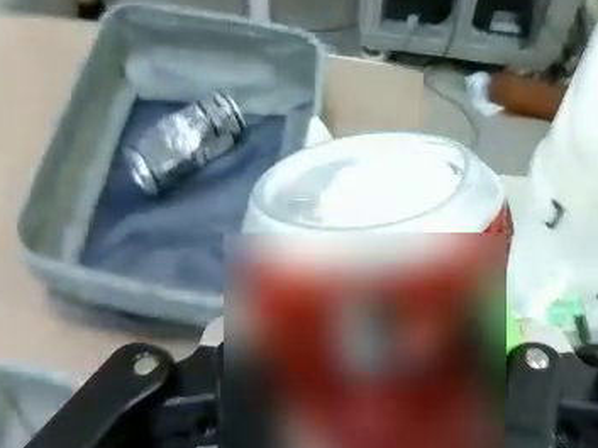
Q1. Would you say the patterned can at column 185, row 143 is wider than 0.09 m? Yes or no?
A1. no

Q2. From the image, estimate how long the patterned can at column 185, row 143 really is.
A2. 0.120 m

Q3. Depth reading at the red can at column 375, row 314?
A3. 0.088 m

Q4. Depth estimate for the patterned can at column 185, row 143, please.
A4. 0.560 m

Q5. What's the depth to the basket?
A5. 0.542 m

